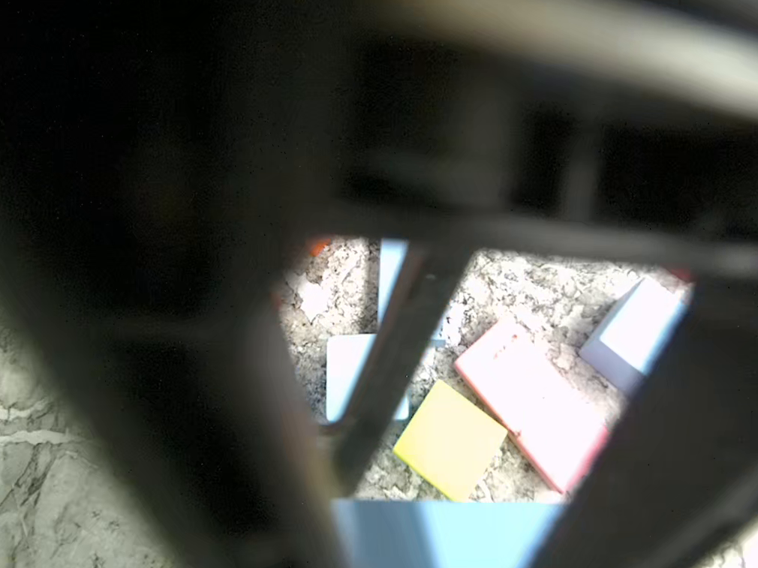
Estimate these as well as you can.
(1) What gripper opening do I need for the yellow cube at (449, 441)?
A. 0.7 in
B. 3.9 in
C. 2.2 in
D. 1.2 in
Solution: D
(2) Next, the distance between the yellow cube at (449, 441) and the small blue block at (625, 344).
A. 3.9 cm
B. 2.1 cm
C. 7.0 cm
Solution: C
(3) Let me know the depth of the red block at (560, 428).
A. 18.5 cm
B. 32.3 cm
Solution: A
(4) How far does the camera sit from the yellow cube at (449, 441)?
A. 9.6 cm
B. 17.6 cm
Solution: B
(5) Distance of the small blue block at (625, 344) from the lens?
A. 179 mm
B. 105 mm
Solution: A
